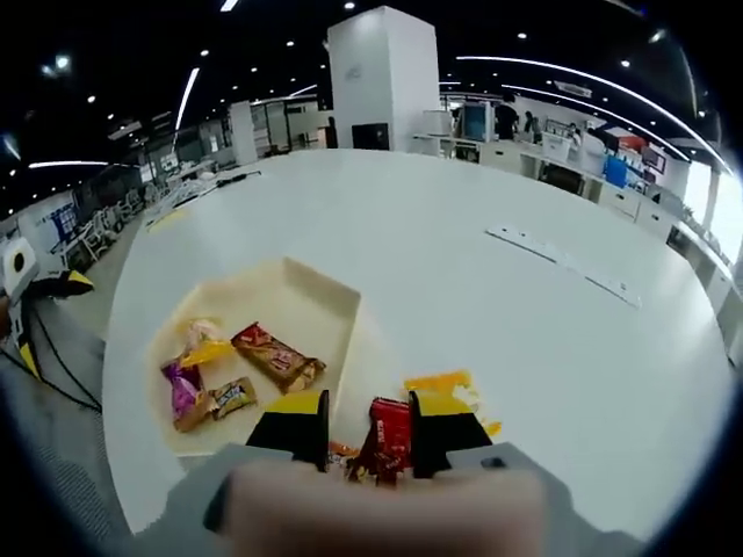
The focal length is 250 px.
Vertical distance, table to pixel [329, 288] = 0.025 m
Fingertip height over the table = 0.041 m
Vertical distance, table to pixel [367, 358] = 0.000 m
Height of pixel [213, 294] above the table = 0.022 m
